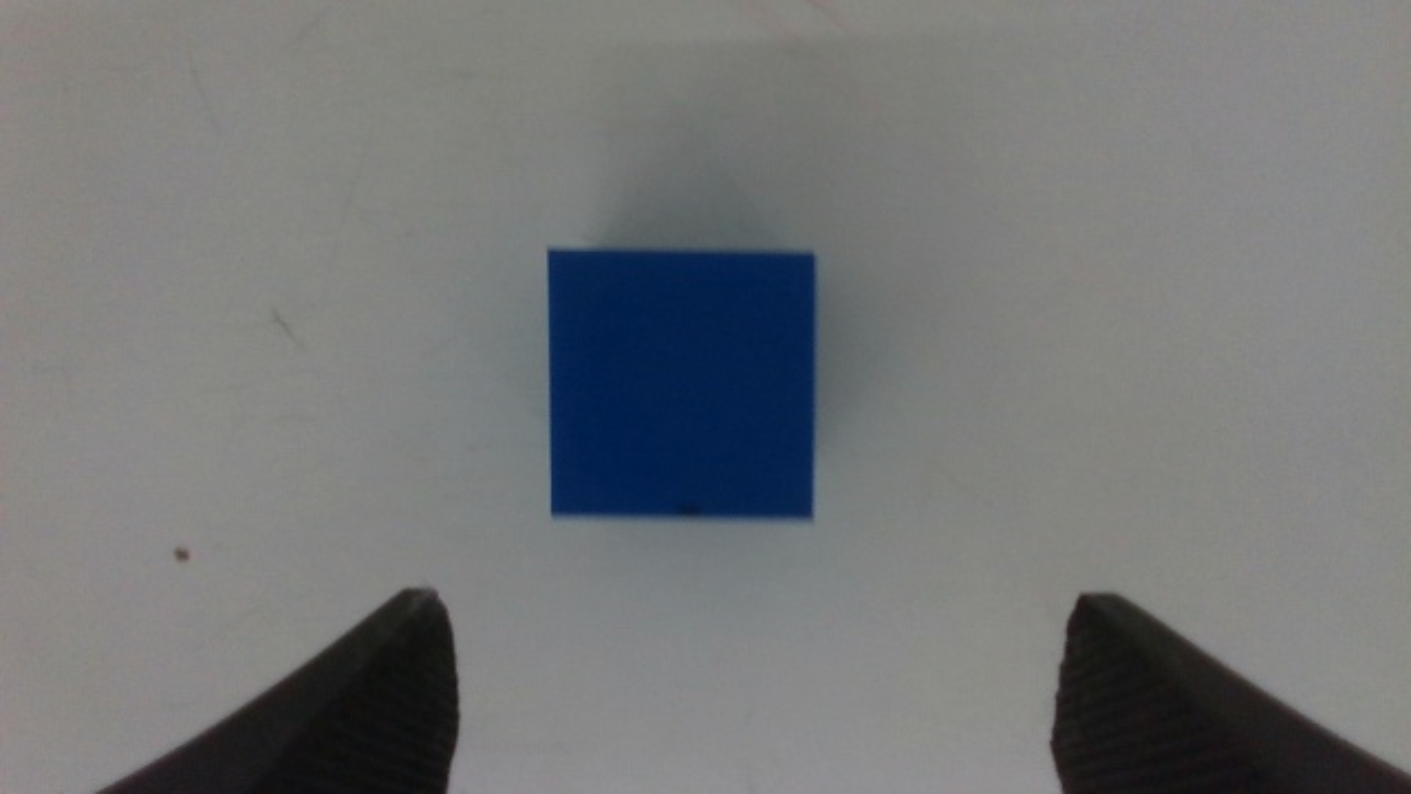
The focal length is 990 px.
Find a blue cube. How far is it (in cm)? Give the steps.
Position in the image: (677, 323)
Endpoints: (679, 514), (682, 251)
Size in pixels = √((682 − 679)² + (514 − 251)²) = 263 px
True size ≈ 5.0 cm
Depth = focal length × true size / size in pixels = 990 × 5.0 / 263 = 18.8 cm
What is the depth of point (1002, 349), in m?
0.240
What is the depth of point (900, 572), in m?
0.245
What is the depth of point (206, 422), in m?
0.245
